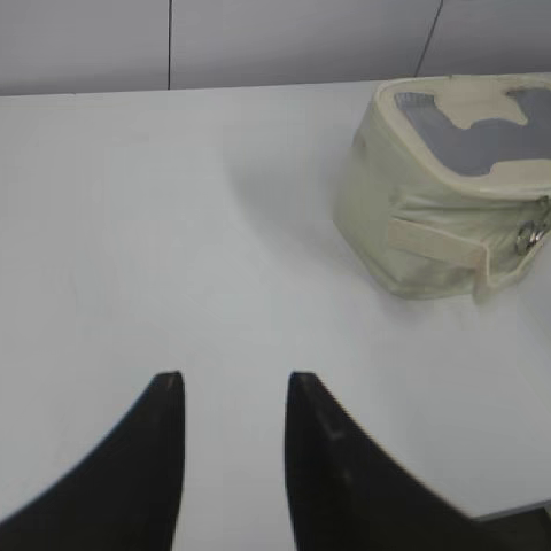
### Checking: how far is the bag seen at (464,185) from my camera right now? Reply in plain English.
Close to 39.1 centimeters.

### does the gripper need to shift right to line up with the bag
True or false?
true

